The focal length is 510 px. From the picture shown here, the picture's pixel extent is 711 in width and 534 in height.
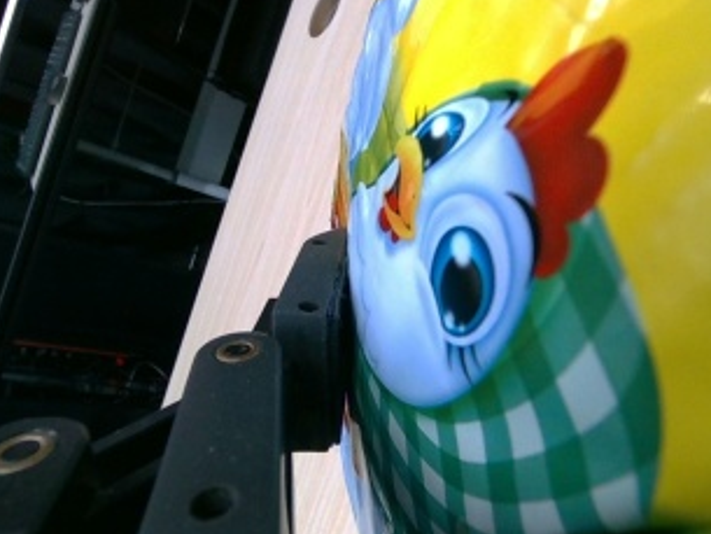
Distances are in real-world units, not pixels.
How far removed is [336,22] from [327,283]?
38.5cm

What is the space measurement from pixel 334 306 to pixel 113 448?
41 mm

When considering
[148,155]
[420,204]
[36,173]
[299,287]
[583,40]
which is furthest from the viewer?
[148,155]

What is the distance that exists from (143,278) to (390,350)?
190.4 cm

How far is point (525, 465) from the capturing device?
60 millimetres

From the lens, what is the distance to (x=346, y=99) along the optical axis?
0.38 meters

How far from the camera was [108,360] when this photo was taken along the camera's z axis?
1.89 m

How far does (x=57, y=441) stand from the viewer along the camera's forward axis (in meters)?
0.07

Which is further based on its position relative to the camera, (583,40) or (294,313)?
(294,313)

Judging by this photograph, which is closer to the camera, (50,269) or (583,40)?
(583,40)

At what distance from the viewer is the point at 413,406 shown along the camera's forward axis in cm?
7.6

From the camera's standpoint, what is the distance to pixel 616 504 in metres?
0.05

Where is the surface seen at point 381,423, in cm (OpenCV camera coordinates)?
(0.4, 2.6, 8.5)

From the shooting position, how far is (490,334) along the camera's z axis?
2.49 inches

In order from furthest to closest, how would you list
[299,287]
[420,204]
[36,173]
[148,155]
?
1. [148,155]
2. [36,173]
3. [299,287]
4. [420,204]

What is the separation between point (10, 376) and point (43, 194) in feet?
2.41

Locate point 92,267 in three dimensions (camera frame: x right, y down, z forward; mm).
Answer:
(-853, 1, 1737)

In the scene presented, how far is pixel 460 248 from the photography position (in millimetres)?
67

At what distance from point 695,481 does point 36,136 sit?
62.31 inches

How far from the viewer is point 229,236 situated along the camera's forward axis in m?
0.50

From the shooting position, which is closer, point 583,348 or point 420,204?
point 583,348

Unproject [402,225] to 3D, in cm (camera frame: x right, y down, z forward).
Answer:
(0.7, -0.7, 7.9)

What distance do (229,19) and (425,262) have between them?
143.6cm
